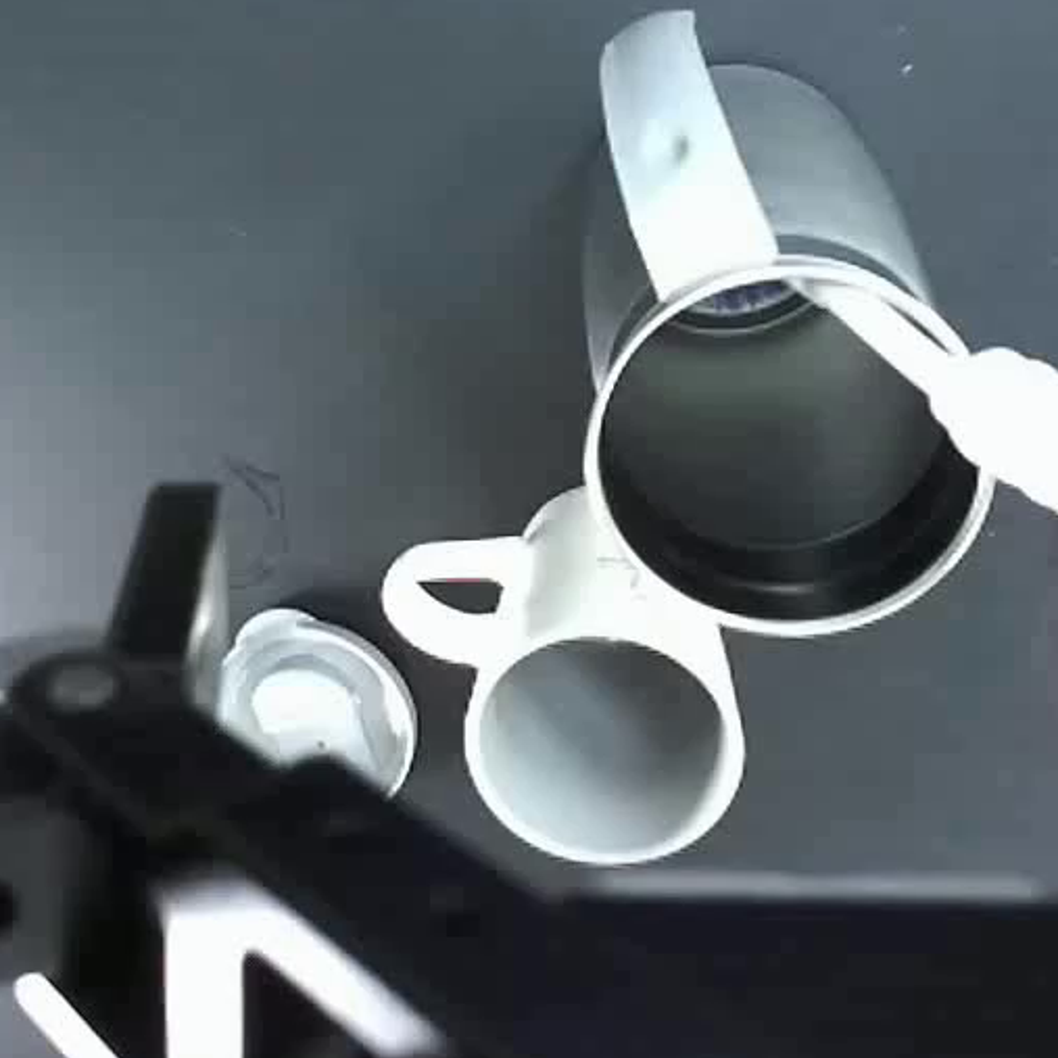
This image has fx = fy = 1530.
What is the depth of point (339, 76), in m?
0.542
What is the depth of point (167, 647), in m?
0.125
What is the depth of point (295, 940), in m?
0.085
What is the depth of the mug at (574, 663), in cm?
53.9
